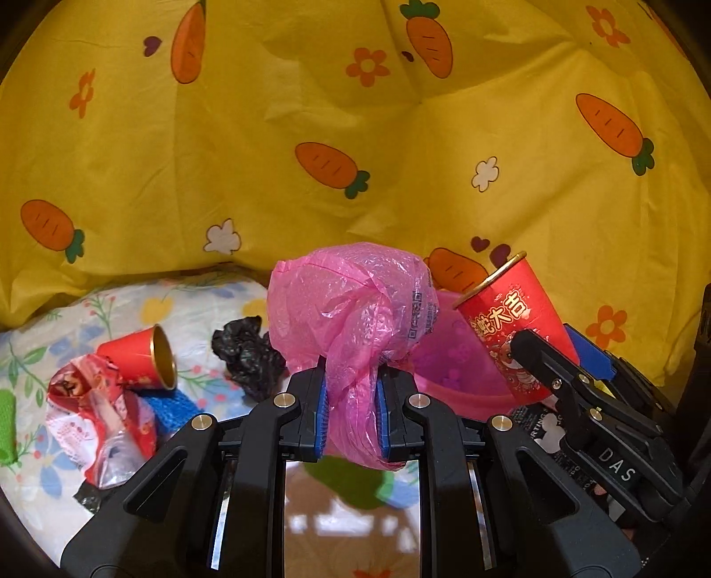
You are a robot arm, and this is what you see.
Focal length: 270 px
Give the depth of point column 216, row 391 relative to the camera. Answer in a sentence.
It's roughly 26 centimeters from the lens.
Give the depth of point column 338, row 60 relative to the camera. Answer in a sentence.
It's roughly 36 centimeters from the lens.
Give the depth of point column 372, row 452 relative to the camera. Answer in a sentence.
It's roughly 8 centimeters from the lens.
Give the depth of point column 237, row 76 relative to the camera. Answer in a sentence.
It's roughly 32 centimeters from the lens.
Give the depth of point column 321, row 212 relative to the camera. Answer in a sentence.
It's roughly 54 centimeters from the lens.
Give the depth of point column 212, row 436 relative to the camera. Answer in a sentence.
It's roughly 6 centimeters from the lens.
For this image, determine the depth of point column 329, row 66. Tell me briefly.
About 37 centimeters.
How far would I have to move to get from point column 338, row 60 to point column 237, row 76 in a straight line? Tell me briefly.
Looks like 18 centimeters.
